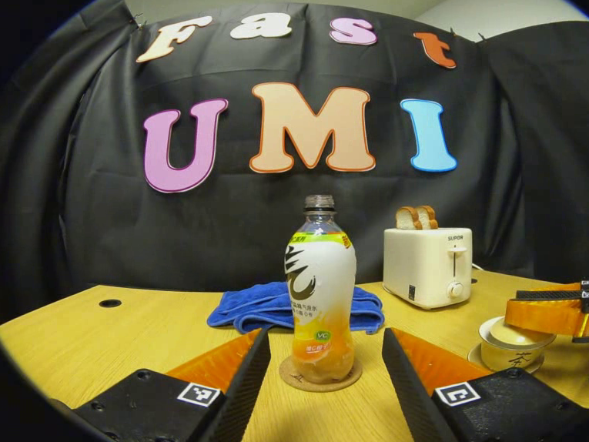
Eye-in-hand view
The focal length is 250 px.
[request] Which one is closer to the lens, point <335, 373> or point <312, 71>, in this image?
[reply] Point <335, 373>.
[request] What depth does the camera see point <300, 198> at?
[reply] 66.1cm.
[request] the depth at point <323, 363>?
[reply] 20.0cm.
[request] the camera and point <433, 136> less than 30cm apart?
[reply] No.
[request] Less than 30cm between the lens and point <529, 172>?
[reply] No.
